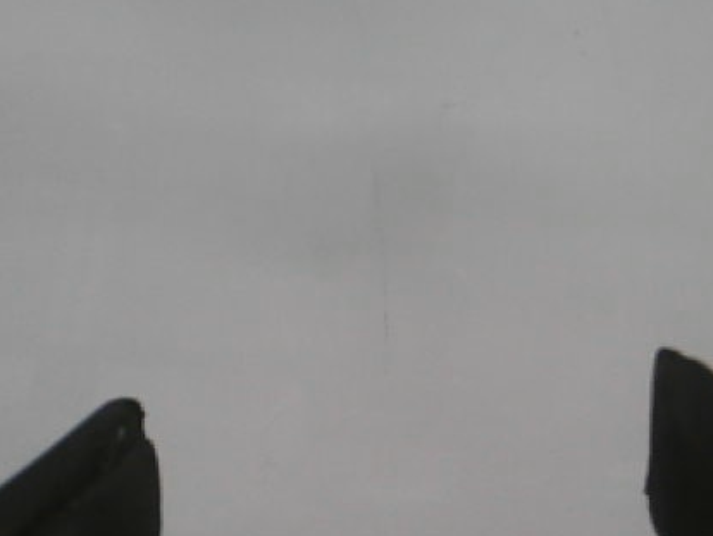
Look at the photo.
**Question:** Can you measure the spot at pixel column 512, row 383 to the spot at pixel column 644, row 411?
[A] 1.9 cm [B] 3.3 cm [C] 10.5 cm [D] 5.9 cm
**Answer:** [D]

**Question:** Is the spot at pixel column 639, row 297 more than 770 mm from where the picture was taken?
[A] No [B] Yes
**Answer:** [A]

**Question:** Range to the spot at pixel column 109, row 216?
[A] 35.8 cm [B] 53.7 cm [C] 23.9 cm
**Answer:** [A]

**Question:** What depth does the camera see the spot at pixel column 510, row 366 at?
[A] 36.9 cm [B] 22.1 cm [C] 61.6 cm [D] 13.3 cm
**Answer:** [A]

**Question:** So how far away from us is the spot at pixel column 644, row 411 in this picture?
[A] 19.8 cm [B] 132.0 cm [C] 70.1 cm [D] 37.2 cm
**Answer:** [D]

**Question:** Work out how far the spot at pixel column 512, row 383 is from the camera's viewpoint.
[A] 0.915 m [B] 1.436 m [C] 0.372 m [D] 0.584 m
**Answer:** [C]

